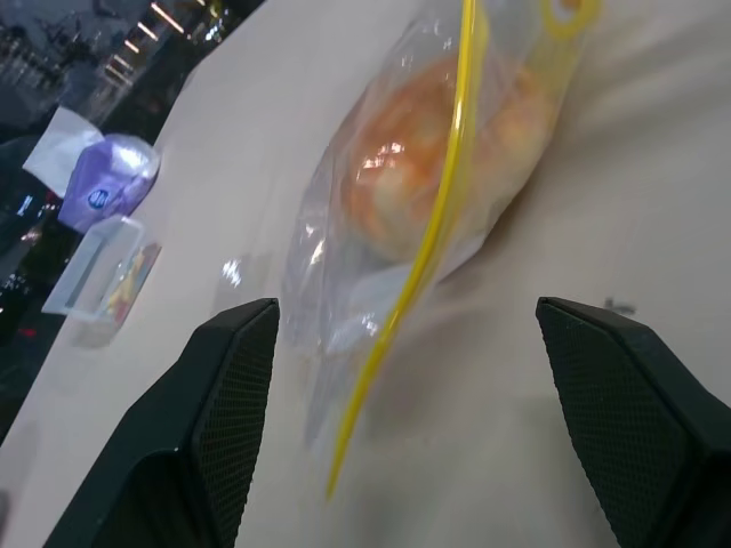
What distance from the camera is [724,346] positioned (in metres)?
0.101

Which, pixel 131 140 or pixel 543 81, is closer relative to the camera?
pixel 543 81

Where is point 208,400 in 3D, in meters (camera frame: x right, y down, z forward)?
(-0.022, 0.018, 0.064)

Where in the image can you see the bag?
[344, 287]

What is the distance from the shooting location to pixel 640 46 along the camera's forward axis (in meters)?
0.161

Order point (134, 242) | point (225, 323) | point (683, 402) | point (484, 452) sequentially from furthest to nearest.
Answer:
point (134, 242) > point (484, 452) > point (225, 323) > point (683, 402)

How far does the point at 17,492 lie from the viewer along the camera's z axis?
35.4 cm

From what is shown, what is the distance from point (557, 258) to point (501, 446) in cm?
6.1

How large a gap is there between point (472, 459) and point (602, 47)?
0.161m

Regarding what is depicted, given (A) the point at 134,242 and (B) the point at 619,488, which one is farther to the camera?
(A) the point at 134,242

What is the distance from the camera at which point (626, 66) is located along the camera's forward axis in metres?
0.161

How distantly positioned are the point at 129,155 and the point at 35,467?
35.0 cm

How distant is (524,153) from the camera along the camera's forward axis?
13.8 centimetres

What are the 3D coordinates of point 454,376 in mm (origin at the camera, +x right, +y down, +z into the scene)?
(30, 33, 146)

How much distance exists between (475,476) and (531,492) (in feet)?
0.055

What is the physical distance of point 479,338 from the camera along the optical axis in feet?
0.482

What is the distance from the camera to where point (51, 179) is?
1.799 feet

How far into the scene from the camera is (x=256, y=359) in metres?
0.086
